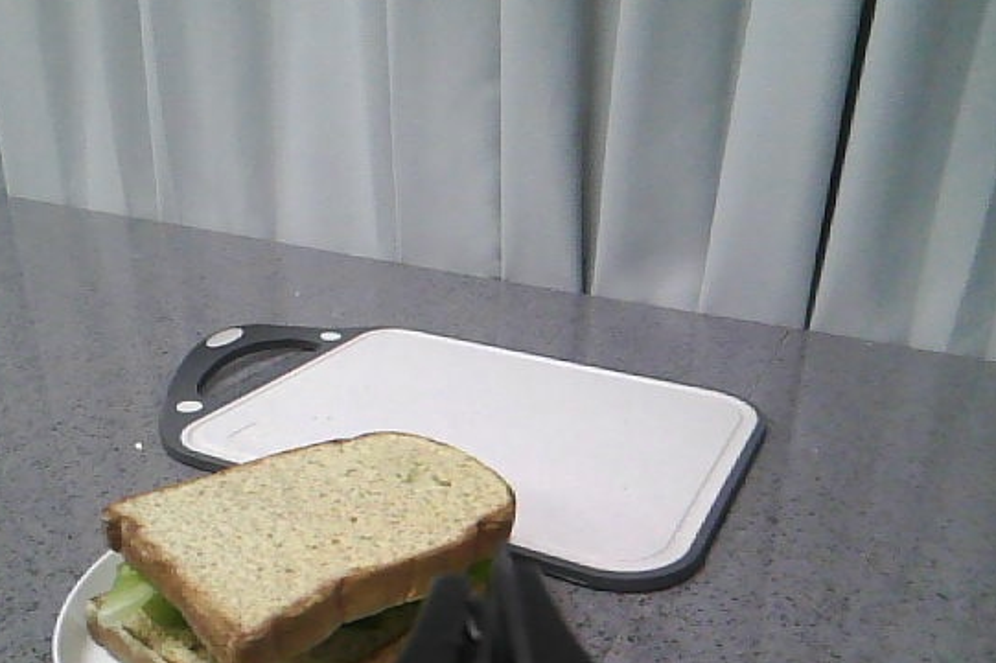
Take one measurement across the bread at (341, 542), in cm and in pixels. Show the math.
Actual size ≈ 13.9 cm
Edges: (165, 595), (513, 492)
Size in the image = sqrt((513 - 165)^2 + (595 - 492)^2) = 363 px
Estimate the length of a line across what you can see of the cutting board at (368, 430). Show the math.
Actual size ≈ 35.3 cm
Edges: (168, 391), (727, 502)
Size in the image = sqrt((727 - 168)^2 + (502 - 391)^2) = 570 px
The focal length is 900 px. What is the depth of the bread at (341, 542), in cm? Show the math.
Depth = focal length * actual size / size in the image = 900 * 13.9 / 363 = 34.5 cm
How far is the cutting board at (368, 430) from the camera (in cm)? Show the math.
Depth = focal length * actual size / size in the image = 900 * 35.3 / 570 = 55.7 cm
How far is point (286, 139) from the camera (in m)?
0.929
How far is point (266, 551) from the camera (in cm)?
32.6
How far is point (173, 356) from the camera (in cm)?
66.8
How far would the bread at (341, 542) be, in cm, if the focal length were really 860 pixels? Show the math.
Depth = focal length * actual size / size in the image = 860 * 13.9 / 363 = 32.9 cm
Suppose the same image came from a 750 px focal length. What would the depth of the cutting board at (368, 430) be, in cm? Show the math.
Depth = focal length * actual size / size in the image = 750 * 35.3 / 570 = 46.4 cm
